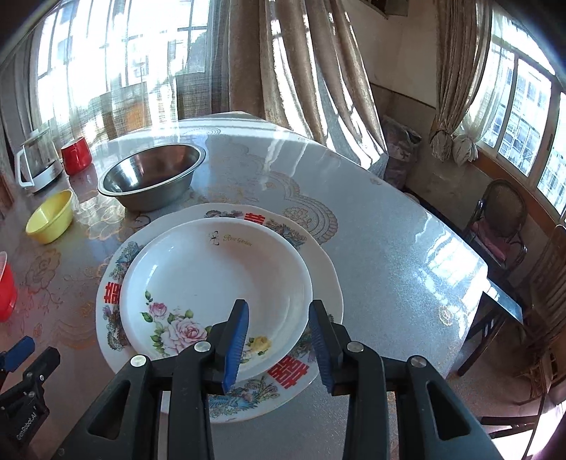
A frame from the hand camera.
What's the camera depth reading for pixel x=357, y=289? (Unit: millimeters) Digits only.
212
Pixel x=290, y=83 is how far from the camera? (Unit: millimeters) Digits only.
751
Taking 400 millimetres as the threshold, is the white rose-patterned deep plate at pixel x=216, y=280 beyond it from the camera?
No
If you stretched a string from the white rose-patterned deep plate at pixel x=216, y=280 straight to pixel x=403, y=176, how long would it be? (Unit: millimeters) Digits only.
2102
Estimate the distance between the camera and pixel x=346, y=85. (Unit: millimeters) Digits only.
913
Please compare pixel x=403, y=176 and pixel x=324, y=201 and say which is nearer to the camera.
pixel x=324, y=201
Which lies at the greater depth: pixel x=310, y=125 or pixel x=416, y=156?
pixel x=416, y=156
